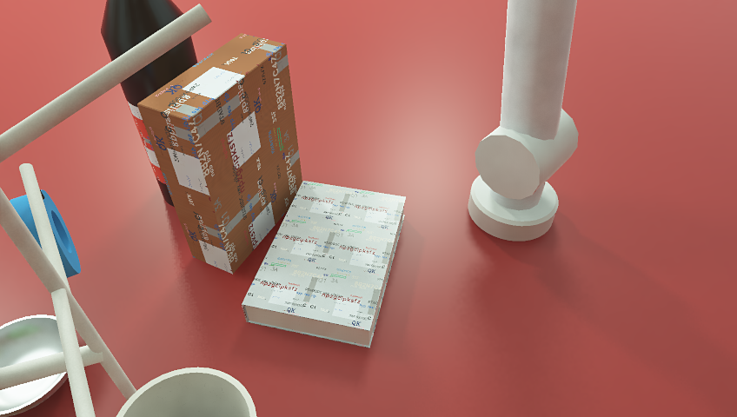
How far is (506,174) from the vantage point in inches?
23.02

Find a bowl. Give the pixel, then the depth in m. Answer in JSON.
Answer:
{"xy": [24, 347], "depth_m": 0.526}

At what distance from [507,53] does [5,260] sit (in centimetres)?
62.4

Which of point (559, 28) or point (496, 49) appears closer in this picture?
point (559, 28)

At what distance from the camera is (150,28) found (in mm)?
518

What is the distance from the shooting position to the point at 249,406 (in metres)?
0.25

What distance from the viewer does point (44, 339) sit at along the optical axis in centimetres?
53.1

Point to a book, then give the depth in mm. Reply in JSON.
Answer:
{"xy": [328, 264], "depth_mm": 570}

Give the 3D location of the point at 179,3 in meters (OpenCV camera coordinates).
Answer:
(-0.424, -0.461, 1.153)

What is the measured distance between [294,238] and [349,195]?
9.6 cm

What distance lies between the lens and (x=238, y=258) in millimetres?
602

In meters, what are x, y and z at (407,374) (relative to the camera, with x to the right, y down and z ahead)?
(0.038, 0.166, 0.512)

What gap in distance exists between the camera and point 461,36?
1038mm

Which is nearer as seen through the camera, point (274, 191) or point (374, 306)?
point (374, 306)

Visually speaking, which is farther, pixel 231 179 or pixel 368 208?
pixel 368 208

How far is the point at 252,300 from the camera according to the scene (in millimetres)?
536

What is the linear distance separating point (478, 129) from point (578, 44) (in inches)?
14.66

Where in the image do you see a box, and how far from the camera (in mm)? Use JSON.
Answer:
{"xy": [228, 147], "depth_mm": 516}

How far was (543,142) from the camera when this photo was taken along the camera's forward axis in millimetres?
558

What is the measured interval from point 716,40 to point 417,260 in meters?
0.85
